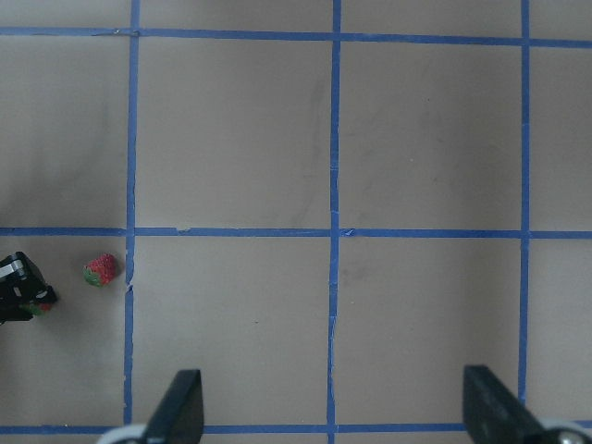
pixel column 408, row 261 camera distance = 0.52 m.
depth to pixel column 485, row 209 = 0.53 m.
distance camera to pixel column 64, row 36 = 0.51 m.
